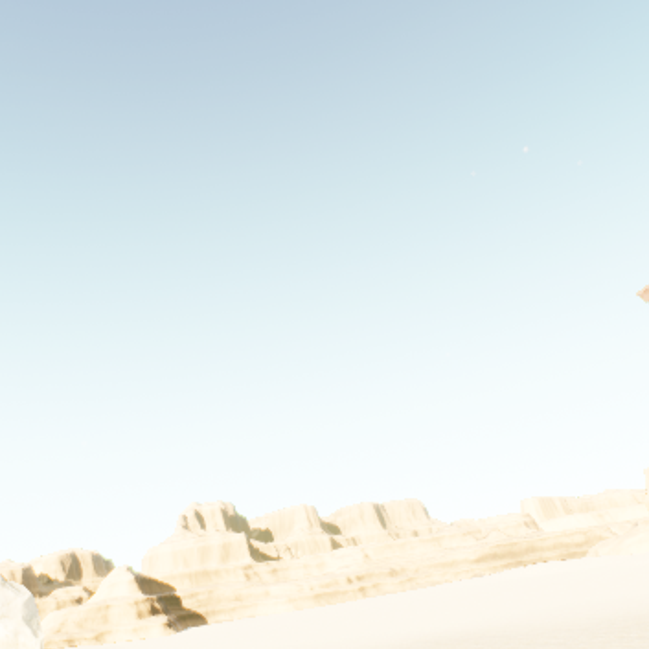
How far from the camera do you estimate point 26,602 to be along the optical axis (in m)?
32.2

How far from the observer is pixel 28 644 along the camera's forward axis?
30.6m

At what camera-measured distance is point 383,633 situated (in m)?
39.3

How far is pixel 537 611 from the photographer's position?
3837cm

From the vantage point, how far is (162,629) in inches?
2931

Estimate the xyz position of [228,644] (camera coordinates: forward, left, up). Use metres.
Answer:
(49.08, 8.28, -26.73)

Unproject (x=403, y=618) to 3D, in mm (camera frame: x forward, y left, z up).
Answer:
(47968, -6016, -23539)

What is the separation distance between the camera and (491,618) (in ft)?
125

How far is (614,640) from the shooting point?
23.8m

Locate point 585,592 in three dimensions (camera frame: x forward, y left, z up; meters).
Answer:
(45.97, -19.30, -20.16)

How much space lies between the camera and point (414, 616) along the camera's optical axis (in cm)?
4809

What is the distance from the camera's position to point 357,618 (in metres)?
55.5
